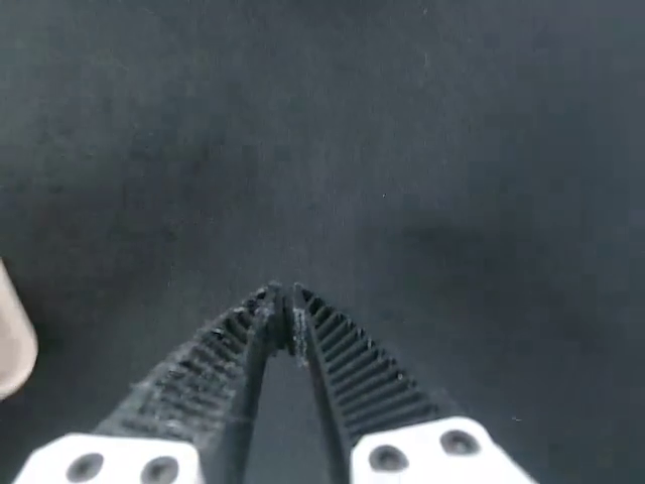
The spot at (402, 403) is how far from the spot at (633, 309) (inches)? 9.2 inches
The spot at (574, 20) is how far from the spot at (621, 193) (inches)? 4.3 inches
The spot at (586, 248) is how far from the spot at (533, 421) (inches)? 4.0 inches
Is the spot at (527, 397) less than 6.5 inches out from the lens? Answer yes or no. No
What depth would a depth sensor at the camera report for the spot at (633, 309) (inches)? 10.2 inches
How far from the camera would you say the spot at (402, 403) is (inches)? 3.5 inches
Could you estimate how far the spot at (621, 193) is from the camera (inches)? 10.5 inches
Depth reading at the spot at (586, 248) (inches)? 10.4 inches
